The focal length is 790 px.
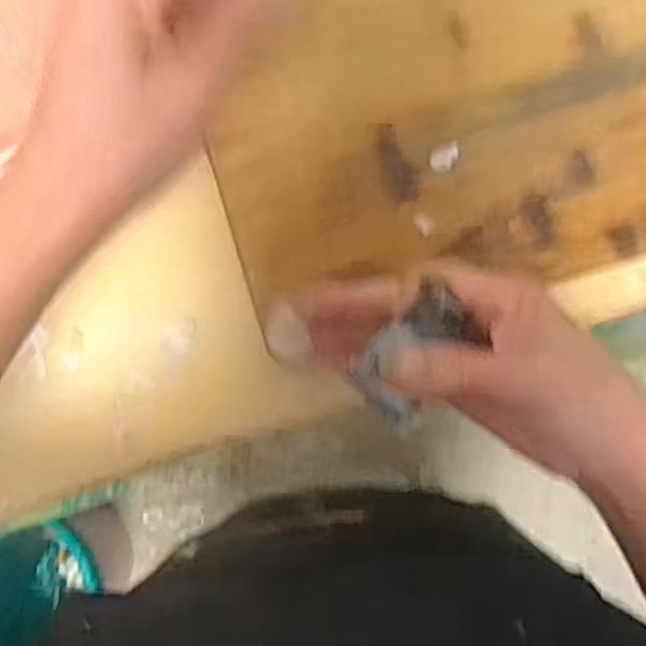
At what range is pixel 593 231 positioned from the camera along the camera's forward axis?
1.352 feet

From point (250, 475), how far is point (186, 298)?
0.839 metres

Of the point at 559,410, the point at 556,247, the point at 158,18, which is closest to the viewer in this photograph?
the point at 158,18

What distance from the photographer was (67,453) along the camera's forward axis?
44.3 centimetres

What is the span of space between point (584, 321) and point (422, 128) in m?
0.132

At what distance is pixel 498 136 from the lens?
0.417m

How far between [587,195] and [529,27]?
3.69 inches

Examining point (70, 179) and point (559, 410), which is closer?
point (70, 179)

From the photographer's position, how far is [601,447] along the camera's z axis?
12.57 inches

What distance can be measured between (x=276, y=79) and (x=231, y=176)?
5.9cm

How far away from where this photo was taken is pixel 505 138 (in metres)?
0.416

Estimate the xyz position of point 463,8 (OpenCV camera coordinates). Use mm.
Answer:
(74, -168, 428)

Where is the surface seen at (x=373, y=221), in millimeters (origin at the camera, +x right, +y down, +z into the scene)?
(26, -53, 420)

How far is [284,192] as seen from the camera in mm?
424

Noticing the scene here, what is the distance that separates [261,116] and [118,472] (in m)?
0.216

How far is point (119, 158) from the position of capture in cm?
25.5

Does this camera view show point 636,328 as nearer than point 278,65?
No

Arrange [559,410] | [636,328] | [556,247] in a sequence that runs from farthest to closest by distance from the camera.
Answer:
1. [636,328]
2. [556,247]
3. [559,410]

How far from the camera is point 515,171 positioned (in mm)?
415

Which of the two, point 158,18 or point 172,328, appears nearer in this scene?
point 158,18

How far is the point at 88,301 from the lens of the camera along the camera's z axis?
454mm

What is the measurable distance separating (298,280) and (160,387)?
0.103m

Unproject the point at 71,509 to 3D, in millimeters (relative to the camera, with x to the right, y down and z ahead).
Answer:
(-327, 241, 1003)
